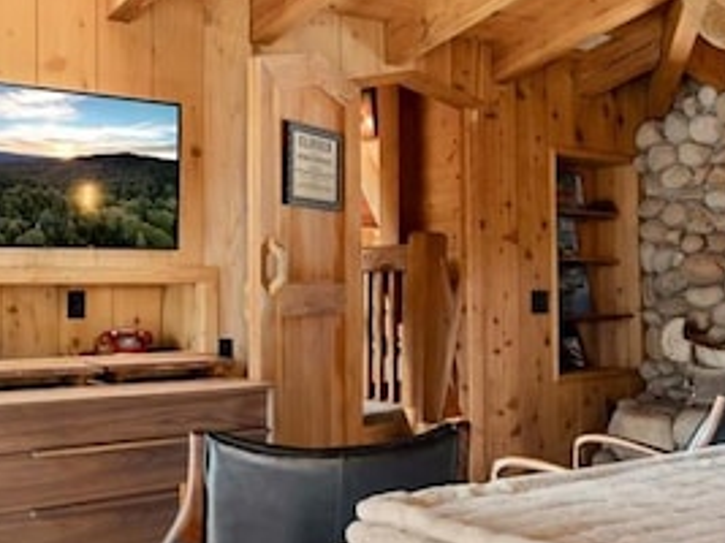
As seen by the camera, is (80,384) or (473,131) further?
(473,131)

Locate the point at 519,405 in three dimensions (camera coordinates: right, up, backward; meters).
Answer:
(0.88, -0.74, -5.61)

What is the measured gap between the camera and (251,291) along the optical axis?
3.94 metres

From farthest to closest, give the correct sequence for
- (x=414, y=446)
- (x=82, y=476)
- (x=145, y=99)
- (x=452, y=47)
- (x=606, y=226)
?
1. (x=606, y=226)
2. (x=452, y=47)
3. (x=145, y=99)
4. (x=82, y=476)
5. (x=414, y=446)

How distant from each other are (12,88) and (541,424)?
325 centimetres

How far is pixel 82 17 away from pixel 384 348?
8.69 feet

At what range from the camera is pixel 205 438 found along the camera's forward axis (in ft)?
7.16

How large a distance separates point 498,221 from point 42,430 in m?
2.75

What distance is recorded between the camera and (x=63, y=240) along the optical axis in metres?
4.21

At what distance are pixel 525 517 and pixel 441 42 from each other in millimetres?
3611

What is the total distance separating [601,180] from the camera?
635 cm

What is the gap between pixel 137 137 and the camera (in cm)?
441

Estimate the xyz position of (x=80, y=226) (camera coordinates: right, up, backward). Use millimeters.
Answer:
(-1108, 183, -4252)

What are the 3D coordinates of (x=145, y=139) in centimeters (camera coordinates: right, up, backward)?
(-89, 56, -442)

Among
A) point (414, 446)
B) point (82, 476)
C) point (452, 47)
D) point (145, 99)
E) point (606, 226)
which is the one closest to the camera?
point (414, 446)

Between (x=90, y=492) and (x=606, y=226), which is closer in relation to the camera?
(x=90, y=492)

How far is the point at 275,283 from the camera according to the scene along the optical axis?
12.9 ft

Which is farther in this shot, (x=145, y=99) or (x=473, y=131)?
(x=473, y=131)

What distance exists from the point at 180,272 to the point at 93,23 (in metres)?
1.08

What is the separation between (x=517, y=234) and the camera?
5.61m

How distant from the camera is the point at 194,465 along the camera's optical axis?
2.21 m

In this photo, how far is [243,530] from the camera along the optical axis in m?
2.13

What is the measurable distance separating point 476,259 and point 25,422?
260cm
